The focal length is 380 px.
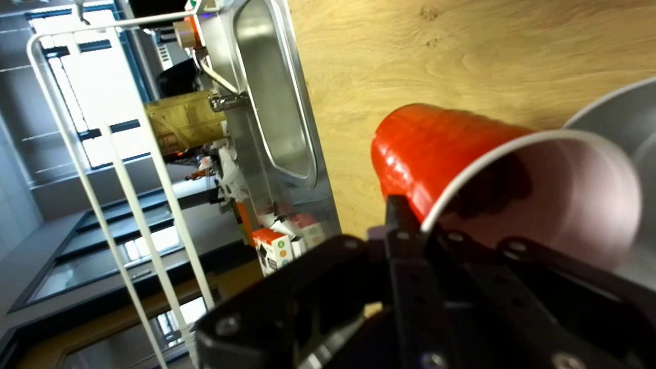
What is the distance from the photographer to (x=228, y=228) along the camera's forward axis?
13.800ft

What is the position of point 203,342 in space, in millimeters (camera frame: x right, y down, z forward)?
(-27, 33, 79)

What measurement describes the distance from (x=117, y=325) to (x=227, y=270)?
1044mm

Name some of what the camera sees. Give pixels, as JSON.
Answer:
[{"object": "cup", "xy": [436, 147]}, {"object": "bowl", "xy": [604, 110]}]

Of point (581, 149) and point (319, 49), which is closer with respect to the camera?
point (581, 149)

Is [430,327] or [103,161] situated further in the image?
[103,161]

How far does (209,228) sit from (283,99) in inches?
137.89

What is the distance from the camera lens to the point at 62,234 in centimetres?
453.0

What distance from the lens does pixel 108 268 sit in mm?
3914

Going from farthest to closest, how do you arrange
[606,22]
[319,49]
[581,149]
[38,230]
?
[38,230] > [319,49] > [606,22] > [581,149]

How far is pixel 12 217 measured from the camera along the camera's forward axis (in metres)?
4.277

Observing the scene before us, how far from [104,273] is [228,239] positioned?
125.0 cm

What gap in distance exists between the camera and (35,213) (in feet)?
15.512

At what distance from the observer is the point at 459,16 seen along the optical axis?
334mm

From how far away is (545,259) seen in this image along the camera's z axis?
0.109 meters

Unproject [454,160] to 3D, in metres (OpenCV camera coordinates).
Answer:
(0.044, -0.009, 0.135)

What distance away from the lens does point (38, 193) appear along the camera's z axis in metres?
4.807

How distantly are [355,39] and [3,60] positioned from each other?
5891mm
